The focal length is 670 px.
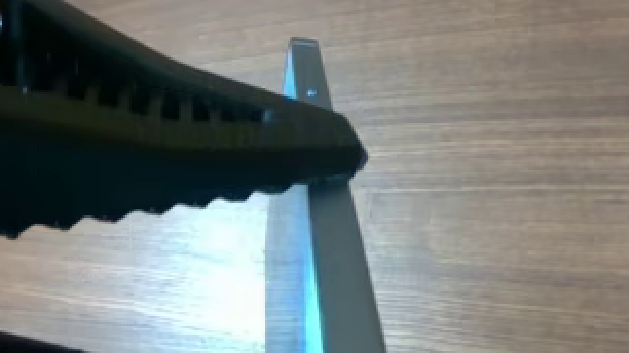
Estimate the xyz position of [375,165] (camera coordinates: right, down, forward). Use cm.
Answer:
(3.9, -0.7, 43.1)

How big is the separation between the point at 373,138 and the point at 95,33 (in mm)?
334

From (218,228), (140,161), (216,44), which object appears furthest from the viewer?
(216,44)

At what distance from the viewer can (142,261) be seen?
0.48 meters

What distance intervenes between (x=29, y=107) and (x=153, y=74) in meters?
0.03

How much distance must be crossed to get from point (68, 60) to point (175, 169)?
3.6cm

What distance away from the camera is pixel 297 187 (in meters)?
0.12

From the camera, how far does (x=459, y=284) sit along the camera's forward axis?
0.38m

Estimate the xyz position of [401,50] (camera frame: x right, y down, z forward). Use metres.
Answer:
(0.060, -0.086, 0.456)

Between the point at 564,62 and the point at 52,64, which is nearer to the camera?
the point at 52,64

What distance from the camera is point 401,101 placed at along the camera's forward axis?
44.1 cm

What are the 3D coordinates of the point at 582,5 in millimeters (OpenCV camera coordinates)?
(168, -107, 415)

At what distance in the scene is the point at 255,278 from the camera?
17.11 inches

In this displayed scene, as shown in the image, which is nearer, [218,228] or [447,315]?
[447,315]

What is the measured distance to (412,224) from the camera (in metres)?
0.41

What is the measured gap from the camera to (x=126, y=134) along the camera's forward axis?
88 millimetres

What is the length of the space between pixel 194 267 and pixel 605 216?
26.3 cm

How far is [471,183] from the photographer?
40.1 cm

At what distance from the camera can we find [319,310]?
8.0 cm

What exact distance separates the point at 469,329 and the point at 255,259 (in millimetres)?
147

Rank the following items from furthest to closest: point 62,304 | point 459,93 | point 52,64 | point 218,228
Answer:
1. point 62,304
2. point 218,228
3. point 459,93
4. point 52,64

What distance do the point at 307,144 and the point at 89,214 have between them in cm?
3.5

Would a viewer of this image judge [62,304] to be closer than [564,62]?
No
